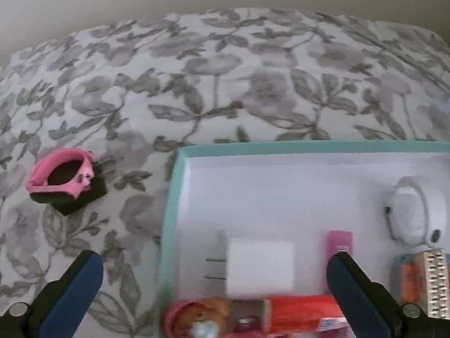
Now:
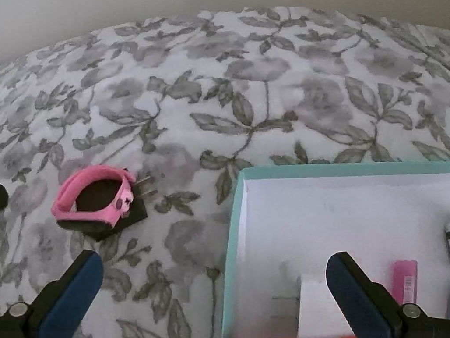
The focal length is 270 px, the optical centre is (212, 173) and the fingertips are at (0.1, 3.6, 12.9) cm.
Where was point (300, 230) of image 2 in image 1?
[236, 202]
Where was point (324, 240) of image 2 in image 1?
[258, 211]
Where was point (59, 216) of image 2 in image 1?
[32, 190]
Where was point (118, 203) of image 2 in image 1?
[79, 177]
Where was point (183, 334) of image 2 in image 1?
[133, 295]
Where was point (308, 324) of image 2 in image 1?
[237, 283]
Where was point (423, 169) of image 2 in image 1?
[360, 148]
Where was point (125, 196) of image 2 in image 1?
[86, 171]
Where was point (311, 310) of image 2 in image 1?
[240, 271]
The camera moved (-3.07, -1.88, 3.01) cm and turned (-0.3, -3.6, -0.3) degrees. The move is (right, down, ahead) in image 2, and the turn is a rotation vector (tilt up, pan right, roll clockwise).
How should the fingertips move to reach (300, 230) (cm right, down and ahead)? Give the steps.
Match in image 1: (236, 202)
Lens distortion: too large to triangulate
Depth ≈ 18.6 cm
Right of the camera ≈ 6.4 cm
Down from the camera ≈ 4.2 cm
Offset = (right, down, depth) − fingertips = (6.4, 4.2, 18.6) − (0.1, 3.6, 12.9) = (6.3, 0.6, 5.7) cm
Between the fingers? no
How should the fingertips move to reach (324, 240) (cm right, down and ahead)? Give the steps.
Match in image 1: (258, 211)
Lens distortion: too large to triangulate
Depth ≈ 17.8 cm
Right of the camera ≈ 8.1 cm
Down from the camera ≈ 4.8 cm
Offset = (right, down, depth) − fingertips = (8.1, 4.8, 17.8) − (0.1, 3.6, 12.9) = (8.0, 1.2, 4.9) cm
Between the fingers? no
